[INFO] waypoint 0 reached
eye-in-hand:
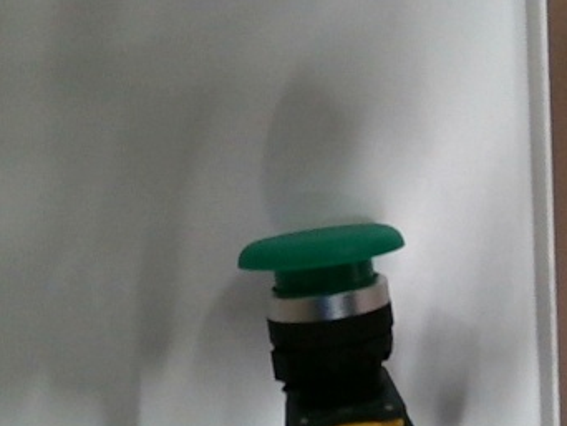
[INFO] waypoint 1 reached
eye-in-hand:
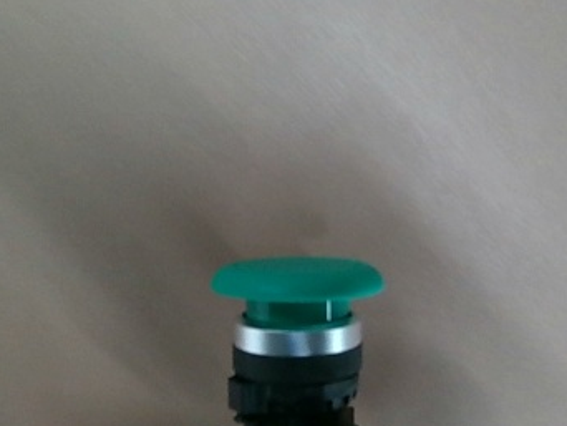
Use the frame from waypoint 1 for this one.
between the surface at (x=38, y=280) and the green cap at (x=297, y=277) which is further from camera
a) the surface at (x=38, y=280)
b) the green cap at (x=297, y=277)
a
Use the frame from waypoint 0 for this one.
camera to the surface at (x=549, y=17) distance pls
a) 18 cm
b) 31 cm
a
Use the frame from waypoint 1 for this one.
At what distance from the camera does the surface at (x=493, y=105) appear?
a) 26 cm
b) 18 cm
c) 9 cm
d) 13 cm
b
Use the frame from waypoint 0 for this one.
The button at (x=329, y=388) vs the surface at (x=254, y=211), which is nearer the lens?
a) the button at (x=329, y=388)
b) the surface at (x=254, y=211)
a
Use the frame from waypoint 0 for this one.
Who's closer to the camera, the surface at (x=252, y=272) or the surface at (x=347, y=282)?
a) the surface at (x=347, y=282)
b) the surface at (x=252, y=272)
a
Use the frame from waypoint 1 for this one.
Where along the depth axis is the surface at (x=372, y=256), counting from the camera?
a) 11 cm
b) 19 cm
b
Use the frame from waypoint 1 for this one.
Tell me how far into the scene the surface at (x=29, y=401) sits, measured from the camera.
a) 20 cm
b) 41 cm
a
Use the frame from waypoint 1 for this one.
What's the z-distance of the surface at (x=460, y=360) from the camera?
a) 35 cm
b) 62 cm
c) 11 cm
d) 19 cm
d
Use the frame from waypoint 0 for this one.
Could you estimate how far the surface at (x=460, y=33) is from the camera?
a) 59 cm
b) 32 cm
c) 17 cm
c
